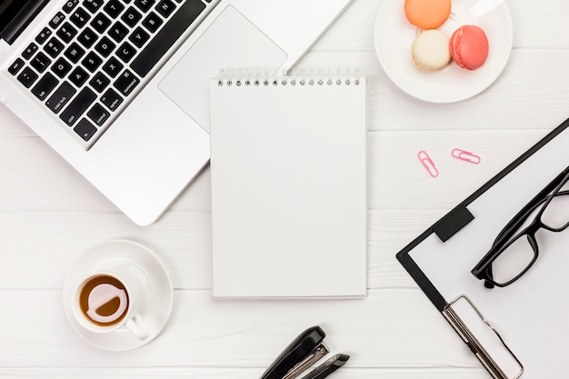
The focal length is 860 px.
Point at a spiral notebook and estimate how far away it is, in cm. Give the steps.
Position in the image: (288, 186)
Opposite edges: (286, 77), (292, 297)
Size in the image = √((292 - 286)² + (297 - 77)²) = 220 px
Actual size ≈ 21.2 cm
Depth = focal length · actual size / size in the image = 860 · 21.2 / 220 = 82.9 cm
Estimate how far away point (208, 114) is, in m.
0.82
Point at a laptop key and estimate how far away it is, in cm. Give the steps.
Position in the image: (78, 106)
Opposite edges: (64, 122), (92, 91)
Size in the image = √((92 - 64)² + (122 - 91)²) = 42 px
Actual size ≈ 3.9 cm
Depth = focal length · actual size / size in the image = 860 · 3.9 / 42 = 79.9 cm
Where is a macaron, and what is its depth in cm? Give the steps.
Position in the image: (469, 46)
Opposite edges: (467, 25), (471, 69)
Size in the image = √((471 - 467)² + (69 - 25)²) = 44 px
Actual size ≈ 4.0 cm
Depth = focal length · actual size / size in the image = 860 · 4.0 / 44 = 78.2 cm
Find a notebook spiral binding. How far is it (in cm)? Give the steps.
Position in the image: (288, 77)
Opposite edges: (219, 77), (361, 79)
Size in the image = √((361 - 219)² + (79 - 77)²) = 142 px
Actual size ≈ 13.6 cm
Depth = focal length · actual size / size in the image = 860 · 13.6 / 142 = 82.4 cm
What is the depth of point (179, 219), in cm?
84.8
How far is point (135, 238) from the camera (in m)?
0.85
